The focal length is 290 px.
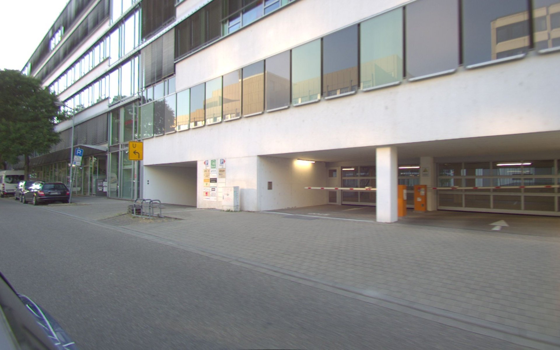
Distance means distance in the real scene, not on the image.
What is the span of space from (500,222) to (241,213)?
8.49m

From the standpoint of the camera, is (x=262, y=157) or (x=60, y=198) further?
(x=60, y=198)

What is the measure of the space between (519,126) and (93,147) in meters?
25.1

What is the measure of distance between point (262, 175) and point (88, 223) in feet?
21.3

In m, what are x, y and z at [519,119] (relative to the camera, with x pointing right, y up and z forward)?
(5.58, 1.22, 6.67)

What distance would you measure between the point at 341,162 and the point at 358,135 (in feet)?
21.6

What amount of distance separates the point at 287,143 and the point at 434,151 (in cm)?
562

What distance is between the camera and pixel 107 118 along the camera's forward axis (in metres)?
23.3

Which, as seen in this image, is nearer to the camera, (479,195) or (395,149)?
(395,149)

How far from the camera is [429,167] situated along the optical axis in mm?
12548

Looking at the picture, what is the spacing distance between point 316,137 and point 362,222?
3.34m

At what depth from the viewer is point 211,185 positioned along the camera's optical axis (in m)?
14.2

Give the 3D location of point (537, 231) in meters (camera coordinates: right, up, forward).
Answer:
(6.41, -1.36, 7.13)

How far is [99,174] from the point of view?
85.5 feet

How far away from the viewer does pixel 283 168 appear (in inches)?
535

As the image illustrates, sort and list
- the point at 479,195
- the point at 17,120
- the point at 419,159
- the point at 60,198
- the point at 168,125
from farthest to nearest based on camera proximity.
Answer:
the point at 17,120
the point at 60,198
the point at 168,125
the point at 419,159
the point at 479,195

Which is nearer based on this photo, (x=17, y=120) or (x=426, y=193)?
(x=426, y=193)

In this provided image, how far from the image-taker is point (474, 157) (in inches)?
464

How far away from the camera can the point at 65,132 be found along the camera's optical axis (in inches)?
1220

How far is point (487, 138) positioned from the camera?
785 centimetres

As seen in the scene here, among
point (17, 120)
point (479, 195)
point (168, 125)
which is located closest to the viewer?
point (479, 195)

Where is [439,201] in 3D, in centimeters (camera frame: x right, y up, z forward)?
(713, -117, 1266)

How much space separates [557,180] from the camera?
33.5 ft
